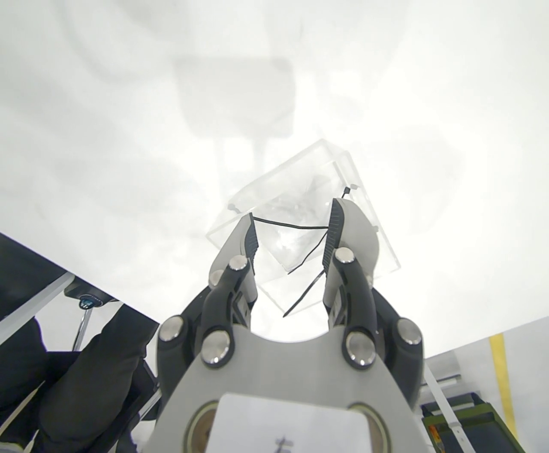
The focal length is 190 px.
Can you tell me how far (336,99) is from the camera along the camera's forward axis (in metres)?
0.12

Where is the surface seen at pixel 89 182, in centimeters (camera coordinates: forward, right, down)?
(13.8, -14.5, -2.1)

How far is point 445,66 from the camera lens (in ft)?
0.37

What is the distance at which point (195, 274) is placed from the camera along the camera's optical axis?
18.3 centimetres

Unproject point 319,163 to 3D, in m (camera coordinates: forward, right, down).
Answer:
(0.137, 0.020, -0.034)

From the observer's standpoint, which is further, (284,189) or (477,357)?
(477,357)

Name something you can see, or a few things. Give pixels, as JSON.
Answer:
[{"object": "clear plastic block", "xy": [300, 180]}]

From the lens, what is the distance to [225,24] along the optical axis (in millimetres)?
101

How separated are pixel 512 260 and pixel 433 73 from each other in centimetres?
20.0

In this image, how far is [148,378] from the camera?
700 millimetres

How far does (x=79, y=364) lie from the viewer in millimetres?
515

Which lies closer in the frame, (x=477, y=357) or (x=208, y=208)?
(x=208, y=208)

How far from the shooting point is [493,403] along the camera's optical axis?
1.96m

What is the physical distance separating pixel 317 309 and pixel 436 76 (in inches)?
8.77

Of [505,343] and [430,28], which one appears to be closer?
[430,28]

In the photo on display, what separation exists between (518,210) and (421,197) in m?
0.09

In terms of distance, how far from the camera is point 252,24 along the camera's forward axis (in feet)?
0.33

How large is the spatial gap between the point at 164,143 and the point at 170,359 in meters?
0.12
